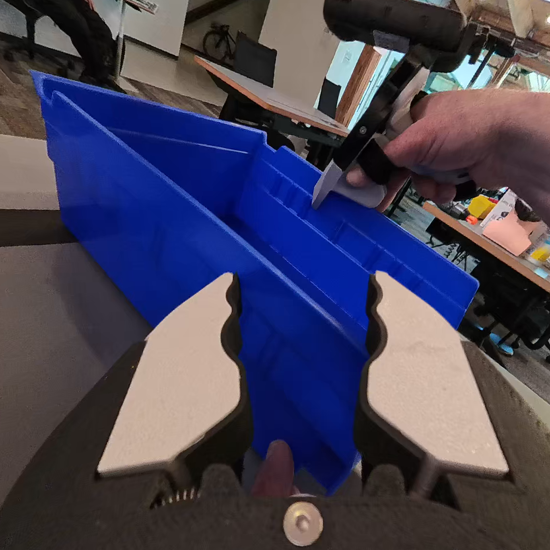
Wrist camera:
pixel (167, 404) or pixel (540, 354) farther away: pixel (540, 354)
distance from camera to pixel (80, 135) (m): 0.209
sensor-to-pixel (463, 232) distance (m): 1.292
